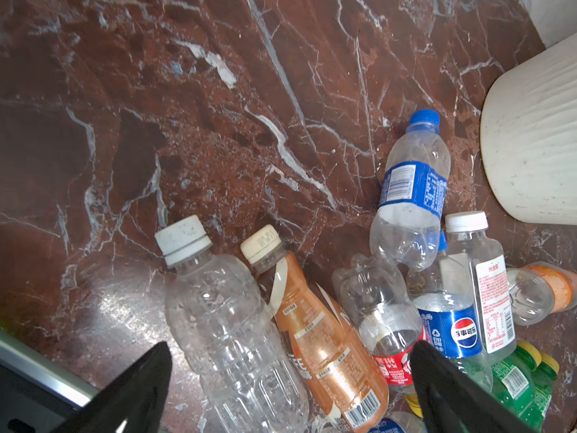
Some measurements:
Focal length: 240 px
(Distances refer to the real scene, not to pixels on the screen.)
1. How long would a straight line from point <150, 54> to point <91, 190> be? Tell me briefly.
roughly 110mm
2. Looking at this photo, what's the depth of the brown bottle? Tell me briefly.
183mm.
